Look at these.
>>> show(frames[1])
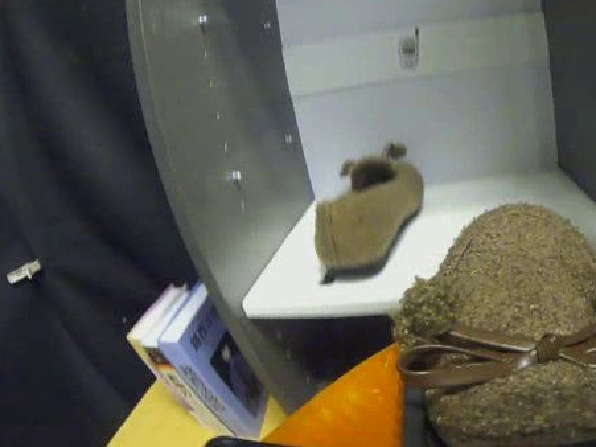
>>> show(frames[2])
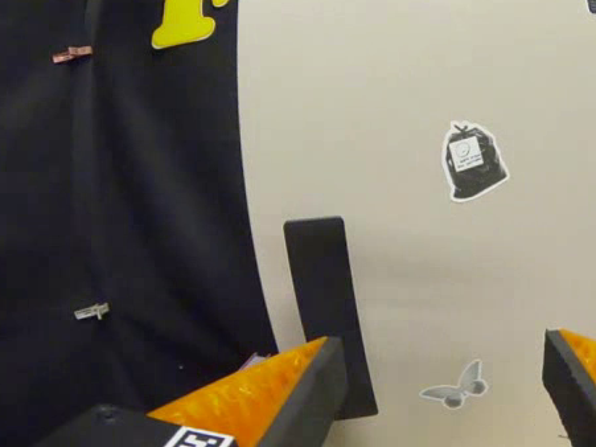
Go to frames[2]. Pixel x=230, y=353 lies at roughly 0.960 meters from the camera.
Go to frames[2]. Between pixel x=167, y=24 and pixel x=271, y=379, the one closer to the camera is pixel x=271, y=379.
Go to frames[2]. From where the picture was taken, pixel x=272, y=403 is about 0.119 meters away.
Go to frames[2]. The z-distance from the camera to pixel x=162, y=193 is 0.931 meters.
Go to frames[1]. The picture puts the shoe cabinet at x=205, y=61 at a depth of 0.337 meters.
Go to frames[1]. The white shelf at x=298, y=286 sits 0.360 meters from the camera.
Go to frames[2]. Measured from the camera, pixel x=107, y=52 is 0.951 meters away.
